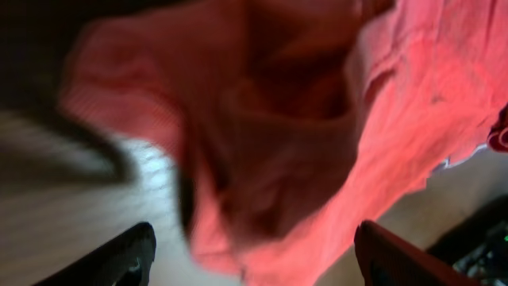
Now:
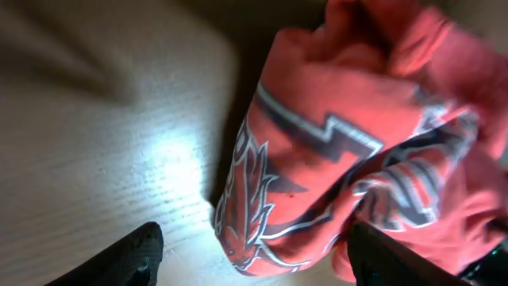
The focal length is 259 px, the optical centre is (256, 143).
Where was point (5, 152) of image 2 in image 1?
out of view
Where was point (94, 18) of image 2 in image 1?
out of view
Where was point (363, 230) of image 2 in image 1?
on the gripper
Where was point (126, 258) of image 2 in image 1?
on the gripper
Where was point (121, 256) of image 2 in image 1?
on the gripper
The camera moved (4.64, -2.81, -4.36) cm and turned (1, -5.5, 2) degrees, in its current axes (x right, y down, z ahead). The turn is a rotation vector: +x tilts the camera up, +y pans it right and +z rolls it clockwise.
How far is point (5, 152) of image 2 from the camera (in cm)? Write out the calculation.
Match in image 1: out of view, so can't triangulate
Depth by eye ~ 11.8 cm
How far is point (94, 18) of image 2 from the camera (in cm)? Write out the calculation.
Match in image 1: out of view, so can't triangulate
Depth by eye ~ 11.1 cm
